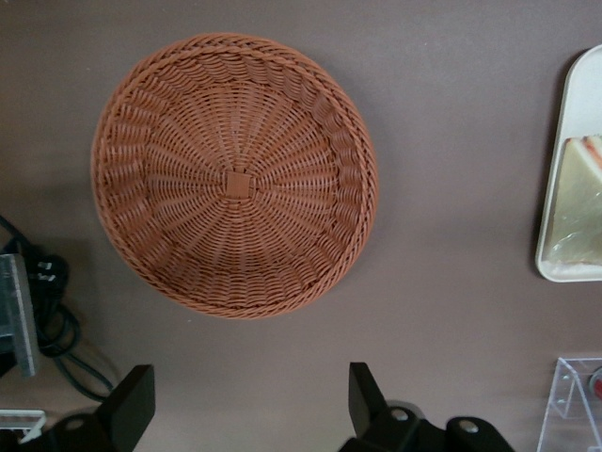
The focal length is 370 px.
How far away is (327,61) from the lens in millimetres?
381

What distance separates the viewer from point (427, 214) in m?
0.433

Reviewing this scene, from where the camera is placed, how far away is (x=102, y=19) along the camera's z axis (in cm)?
37.2

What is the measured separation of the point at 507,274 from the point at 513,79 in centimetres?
23.0

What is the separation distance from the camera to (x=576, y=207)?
0.419 meters

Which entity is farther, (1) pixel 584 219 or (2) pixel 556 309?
(2) pixel 556 309

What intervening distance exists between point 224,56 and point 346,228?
0.685 ft

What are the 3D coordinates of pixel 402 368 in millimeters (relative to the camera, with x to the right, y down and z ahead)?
(137, 192, 506)

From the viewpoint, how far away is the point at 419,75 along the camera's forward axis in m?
0.385

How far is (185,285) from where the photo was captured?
1.385ft

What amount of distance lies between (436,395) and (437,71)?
0.429 metres

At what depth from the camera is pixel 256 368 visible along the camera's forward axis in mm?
509

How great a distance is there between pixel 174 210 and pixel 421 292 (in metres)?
0.321

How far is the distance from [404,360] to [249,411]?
238mm

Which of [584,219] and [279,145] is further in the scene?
[584,219]

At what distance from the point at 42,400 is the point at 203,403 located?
0.237m

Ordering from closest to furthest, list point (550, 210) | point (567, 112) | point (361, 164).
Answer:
point (361, 164) < point (567, 112) < point (550, 210)

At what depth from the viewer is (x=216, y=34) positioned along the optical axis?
32.6 cm

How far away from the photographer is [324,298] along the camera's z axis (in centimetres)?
47.1

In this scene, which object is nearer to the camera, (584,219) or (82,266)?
(584,219)

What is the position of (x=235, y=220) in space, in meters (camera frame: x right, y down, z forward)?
(-0.079, -0.011, 0.425)

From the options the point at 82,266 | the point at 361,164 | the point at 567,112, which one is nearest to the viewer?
the point at 361,164

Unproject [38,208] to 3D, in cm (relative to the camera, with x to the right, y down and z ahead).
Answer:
(-32.1, -2.7, 43.8)
